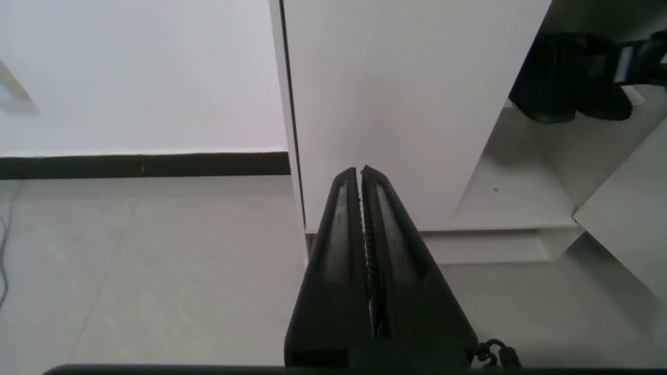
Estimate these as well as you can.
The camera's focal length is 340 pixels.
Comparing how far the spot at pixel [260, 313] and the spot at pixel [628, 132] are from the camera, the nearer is the spot at pixel [628, 132].
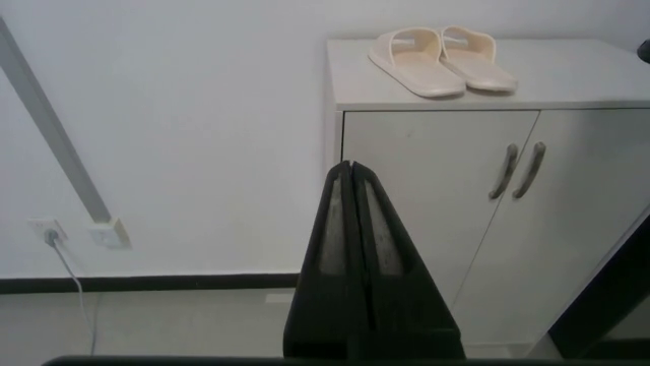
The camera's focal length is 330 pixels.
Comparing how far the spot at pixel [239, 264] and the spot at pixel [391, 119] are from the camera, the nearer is the spot at pixel [391, 119].
